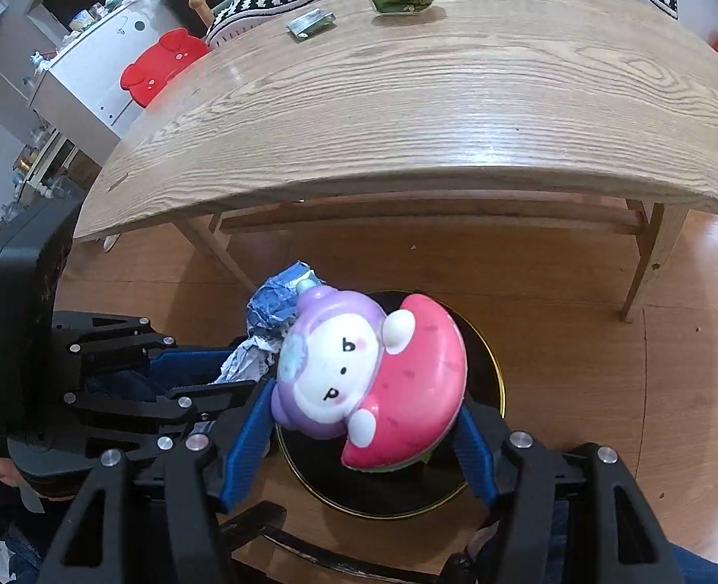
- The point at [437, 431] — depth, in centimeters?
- 8.0 centimeters.
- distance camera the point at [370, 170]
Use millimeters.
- 162 millimeters.
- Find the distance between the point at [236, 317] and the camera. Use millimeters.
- 735 millimeters.
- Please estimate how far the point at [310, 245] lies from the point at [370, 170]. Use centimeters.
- 58.5 centimeters.
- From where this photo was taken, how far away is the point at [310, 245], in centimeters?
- 73.3 centimeters.
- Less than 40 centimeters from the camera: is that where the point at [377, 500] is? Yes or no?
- Yes.
